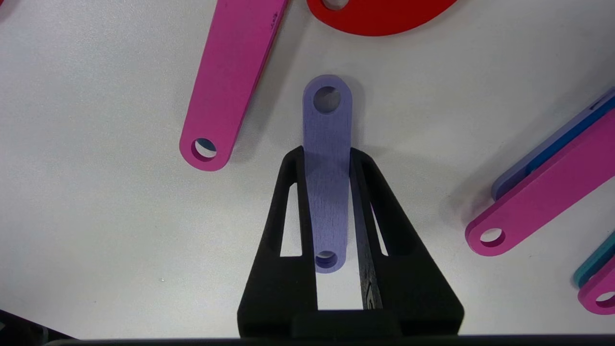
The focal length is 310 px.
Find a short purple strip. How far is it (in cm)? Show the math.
Pixel: (327, 192)
Opposite edges: (327, 75), (327, 273)
Size in pixels = 273 − 75 = 198 px
Physical size ≈ 8.1 cm
Depth = focal length × physical size ÷ size in pixels = 310 × 8.1 ÷ 198 = 12.7 cm
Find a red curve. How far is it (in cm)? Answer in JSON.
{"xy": [379, 17], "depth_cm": 10.0}
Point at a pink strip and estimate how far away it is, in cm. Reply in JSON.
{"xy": [230, 81], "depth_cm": 10.7}
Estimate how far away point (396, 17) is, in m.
0.099
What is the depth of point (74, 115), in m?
0.128
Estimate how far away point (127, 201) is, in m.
0.145
